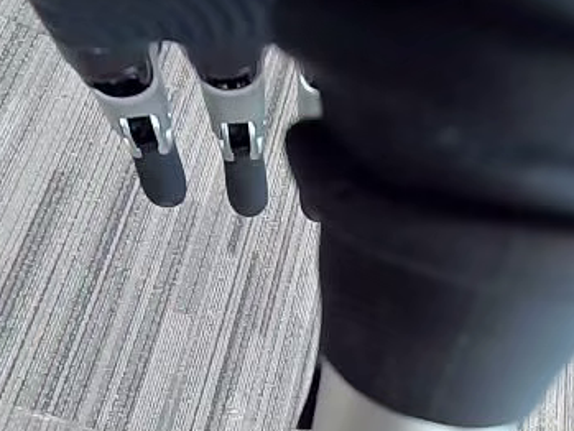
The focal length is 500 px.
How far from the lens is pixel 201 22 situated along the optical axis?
0.07m

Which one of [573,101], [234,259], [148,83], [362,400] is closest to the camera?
[573,101]

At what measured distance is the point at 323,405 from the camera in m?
0.08

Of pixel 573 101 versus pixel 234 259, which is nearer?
pixel 573 101

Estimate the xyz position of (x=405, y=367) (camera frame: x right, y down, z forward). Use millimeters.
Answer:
(16, 20, 62)

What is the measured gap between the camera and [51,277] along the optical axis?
23.26 inches

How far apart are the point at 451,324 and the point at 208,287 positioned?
0.61 m

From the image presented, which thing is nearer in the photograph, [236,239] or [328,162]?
[328,162]

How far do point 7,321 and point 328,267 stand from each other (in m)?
0.59

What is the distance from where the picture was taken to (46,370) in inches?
21.71

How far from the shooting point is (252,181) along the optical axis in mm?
182

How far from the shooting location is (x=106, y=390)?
56.0 cm

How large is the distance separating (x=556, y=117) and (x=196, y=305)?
2.016 feet

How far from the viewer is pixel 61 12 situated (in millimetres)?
74

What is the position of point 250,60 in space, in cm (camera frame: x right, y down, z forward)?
(-0.7, -2.9, 10.4)

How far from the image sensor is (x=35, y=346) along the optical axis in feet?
1.83

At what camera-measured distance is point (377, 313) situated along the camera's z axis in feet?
0.20

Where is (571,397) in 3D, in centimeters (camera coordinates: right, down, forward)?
(47.4, 30.0, 77.7)

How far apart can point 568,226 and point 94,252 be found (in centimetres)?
62.7

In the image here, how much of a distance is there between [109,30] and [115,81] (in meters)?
0.06

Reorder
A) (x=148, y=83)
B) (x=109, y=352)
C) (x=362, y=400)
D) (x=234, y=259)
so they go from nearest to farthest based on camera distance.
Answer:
(x=362, y=400)
(x=148, y=83)
(x=109, y=352)
(x=234, y=259)

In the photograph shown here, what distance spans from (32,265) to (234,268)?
239mm

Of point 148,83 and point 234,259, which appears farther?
point 234,259
